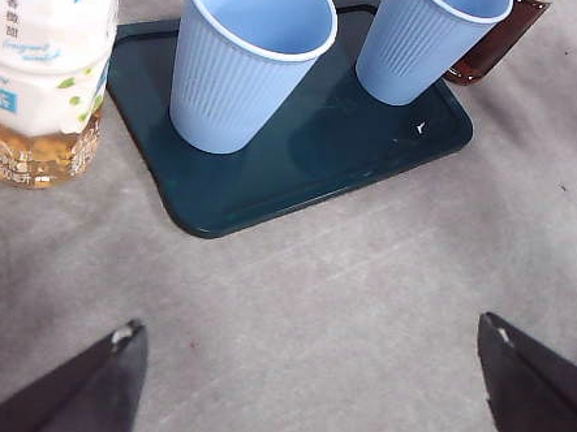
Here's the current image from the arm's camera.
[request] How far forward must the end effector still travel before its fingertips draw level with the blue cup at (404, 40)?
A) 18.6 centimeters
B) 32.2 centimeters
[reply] B
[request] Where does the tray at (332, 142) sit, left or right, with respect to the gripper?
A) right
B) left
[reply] A
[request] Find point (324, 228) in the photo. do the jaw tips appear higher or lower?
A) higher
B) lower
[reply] B
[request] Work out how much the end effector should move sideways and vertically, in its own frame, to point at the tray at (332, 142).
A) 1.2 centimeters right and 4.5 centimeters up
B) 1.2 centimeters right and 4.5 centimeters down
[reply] B
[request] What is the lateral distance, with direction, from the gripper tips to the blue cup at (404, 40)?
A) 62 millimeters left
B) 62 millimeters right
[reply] B
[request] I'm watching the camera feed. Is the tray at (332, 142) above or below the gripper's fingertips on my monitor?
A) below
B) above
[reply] B
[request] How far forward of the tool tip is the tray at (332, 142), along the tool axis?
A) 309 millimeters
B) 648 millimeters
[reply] A
